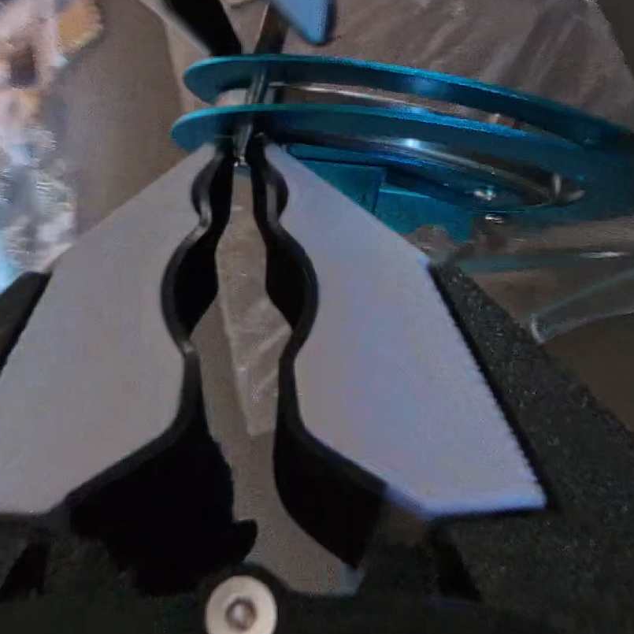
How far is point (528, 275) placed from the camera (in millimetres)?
212

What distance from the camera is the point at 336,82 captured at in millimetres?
120

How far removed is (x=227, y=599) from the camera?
5.8 cm

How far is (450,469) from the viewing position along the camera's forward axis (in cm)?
7.3

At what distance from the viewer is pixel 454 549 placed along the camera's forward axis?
2.65 inches

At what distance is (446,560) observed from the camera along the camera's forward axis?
0.067 meters
